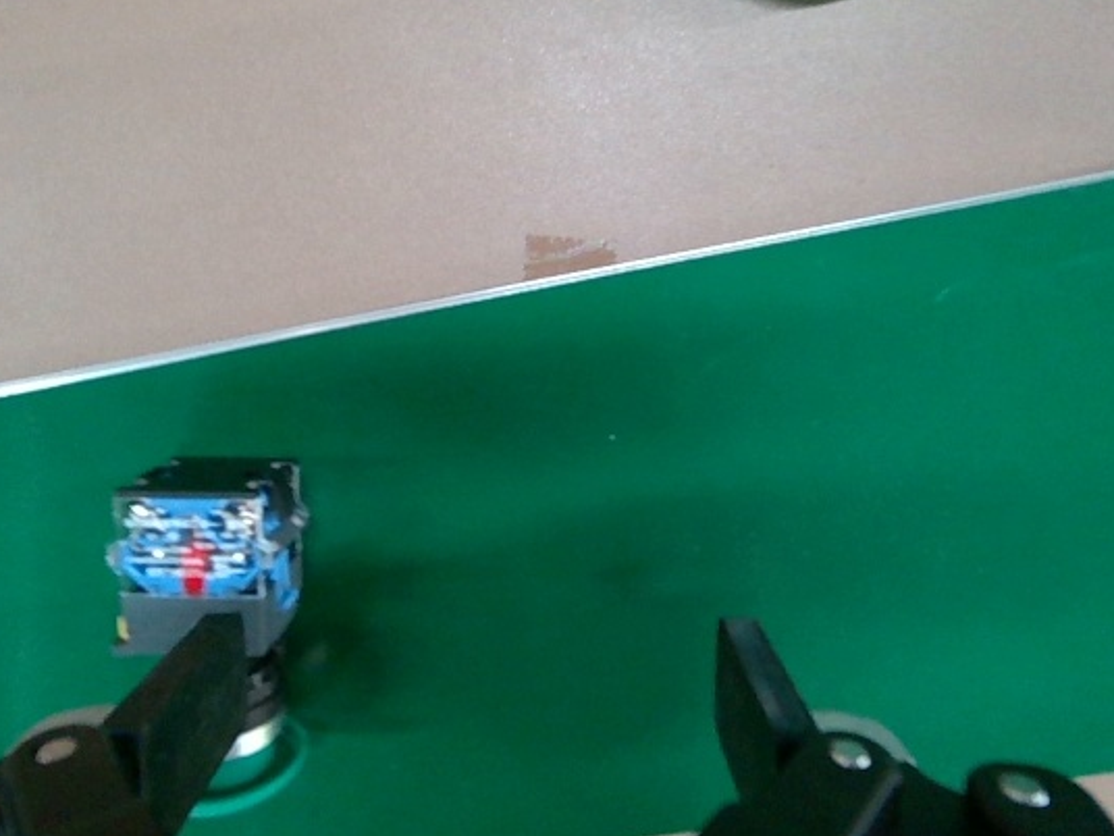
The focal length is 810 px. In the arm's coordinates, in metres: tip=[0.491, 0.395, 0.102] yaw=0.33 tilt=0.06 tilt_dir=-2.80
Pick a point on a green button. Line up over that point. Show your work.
Green button: at (206, 562)
Where the gripper would land: (506, 567)
Offset right in the image ≈ -0.064 m
Offset up in the image ≈ 0.011 m
Image right, in the arm's axes = (cos(yaw), sin(yaw)) = (cos(0.33), sin(0.33)) = (0.946, 0.324)
Image up, in the arm's axes = (-sin(yaw), cos(yaw)) = (-0.324, 0.946)
Move = offset right × image right + offset up × image up = -0.064 × (0.946, 0.324) + 0.011 × (-0.324, 0.946) = (-0.064, -0.010) m
New position = tip + move = (0.491, 0.395) + (-0.064, -0.010) = (0.427, 0.385) m
Length of the move = √((-0.064)² + (-0.010)²) = 0.065 m
Lined up before the move (within 0.02 m)? 0.065 ≥ 0.02, so no
